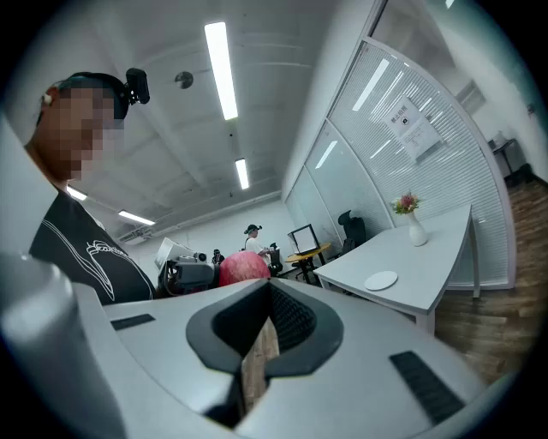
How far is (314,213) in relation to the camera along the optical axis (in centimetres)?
302.5

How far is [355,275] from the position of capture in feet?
2.208

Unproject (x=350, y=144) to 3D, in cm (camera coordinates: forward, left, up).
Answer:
(137.8, -98.4, 92.4)

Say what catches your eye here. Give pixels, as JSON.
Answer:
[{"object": "apple", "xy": [242, 267]}]

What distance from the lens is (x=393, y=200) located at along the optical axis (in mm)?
1081

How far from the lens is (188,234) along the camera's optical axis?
475.1cm

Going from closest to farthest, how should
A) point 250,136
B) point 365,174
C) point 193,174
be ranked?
point 365,174 → point 250,136 → point 193,174

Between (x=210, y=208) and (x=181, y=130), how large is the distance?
124.24 inches

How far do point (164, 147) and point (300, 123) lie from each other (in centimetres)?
311.7

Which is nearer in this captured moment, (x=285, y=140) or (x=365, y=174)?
(x=365, y=174)

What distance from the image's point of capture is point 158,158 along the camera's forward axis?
2.488 meters

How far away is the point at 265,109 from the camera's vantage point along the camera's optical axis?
95.77 inches

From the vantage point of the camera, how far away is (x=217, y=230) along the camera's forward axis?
15.834ft

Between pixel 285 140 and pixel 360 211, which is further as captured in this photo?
pixel 285 140

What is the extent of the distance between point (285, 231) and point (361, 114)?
415.4 centimetres

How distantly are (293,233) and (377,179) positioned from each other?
67.44 inches

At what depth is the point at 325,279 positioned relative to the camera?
0.909 metres

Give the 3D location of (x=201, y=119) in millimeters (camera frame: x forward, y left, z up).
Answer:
(2171, 1532, 2084)
